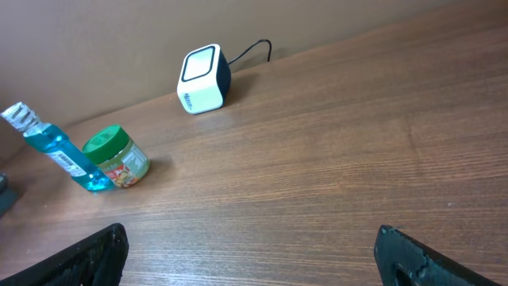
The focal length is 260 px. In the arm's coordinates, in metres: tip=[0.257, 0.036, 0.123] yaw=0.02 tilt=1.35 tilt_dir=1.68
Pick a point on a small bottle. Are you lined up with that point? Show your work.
Small bottle: at (44, 136)
Spot straight below the gripper: below the picture
Gap right in the picture ≈ -0.335 m
Gap up in the picture ≈ 0.245 m
Picture right, in the arm's axes = (cos(yaw), sin(yaw)) = (cos(0.02), sin(0.02)) = (1.000, 0.020)
Picture up, in the arm's axes = (-sin(yaw), cos(yaw)) = (-0.020, 1.000)
Move = gap right × picture right + gap up × picture up = -0.335 × (1.000, 0.020) + 0.245 × (-0.020, 1.000) = (-0.340, 0.238) m
Goal = tip + move = (0.257, 0.036) + (-0.340, 0.238) = (-0.083, 0.274) m
Distance to move = √((-0.340)² + 0.238²) = 0.415 m
Lined up (within 0.02 m)? 0.415 ≥ 0.02, so no
